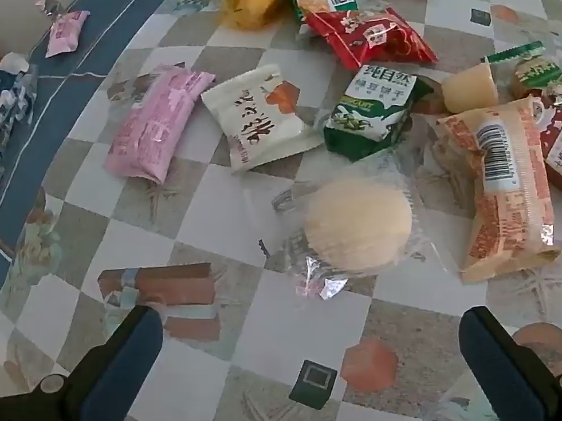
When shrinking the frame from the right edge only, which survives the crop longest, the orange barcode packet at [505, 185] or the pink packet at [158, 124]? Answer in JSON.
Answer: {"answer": "the pink packet"}
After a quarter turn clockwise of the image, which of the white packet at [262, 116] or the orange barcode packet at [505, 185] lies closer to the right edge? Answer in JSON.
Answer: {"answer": "the white packet"}
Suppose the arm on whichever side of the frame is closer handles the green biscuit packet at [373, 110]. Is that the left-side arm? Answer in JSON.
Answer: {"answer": "no"}
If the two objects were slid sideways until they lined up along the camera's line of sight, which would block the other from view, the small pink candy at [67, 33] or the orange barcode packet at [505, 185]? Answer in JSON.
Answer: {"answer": "the orange barcode packet"}
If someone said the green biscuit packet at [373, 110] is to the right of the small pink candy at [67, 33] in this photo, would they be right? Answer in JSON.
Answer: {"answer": "yes"}
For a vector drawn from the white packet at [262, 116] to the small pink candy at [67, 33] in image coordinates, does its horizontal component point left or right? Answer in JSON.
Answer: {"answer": "left"}
